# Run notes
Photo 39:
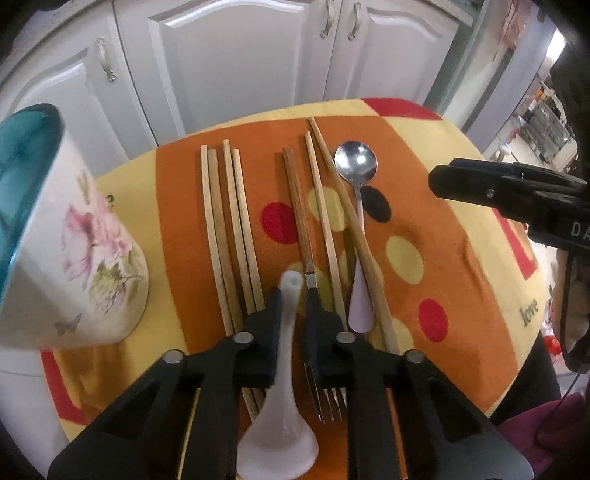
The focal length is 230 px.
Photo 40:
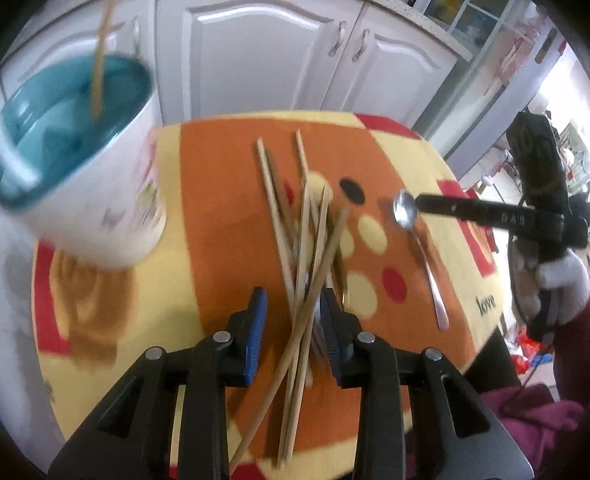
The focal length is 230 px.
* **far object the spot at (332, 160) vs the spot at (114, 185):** the spot at (332, 160)
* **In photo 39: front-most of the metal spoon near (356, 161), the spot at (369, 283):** the spot at (369, 283)
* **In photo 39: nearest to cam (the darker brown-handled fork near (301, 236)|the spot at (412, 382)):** the spot at (412, 382)
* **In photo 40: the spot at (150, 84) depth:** 8.2 cm
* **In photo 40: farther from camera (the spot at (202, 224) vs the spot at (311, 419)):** the spot at (202, 224)
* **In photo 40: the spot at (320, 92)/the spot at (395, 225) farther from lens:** the spot at (320, 92)
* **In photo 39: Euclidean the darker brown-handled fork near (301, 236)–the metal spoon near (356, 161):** 8.6 cm
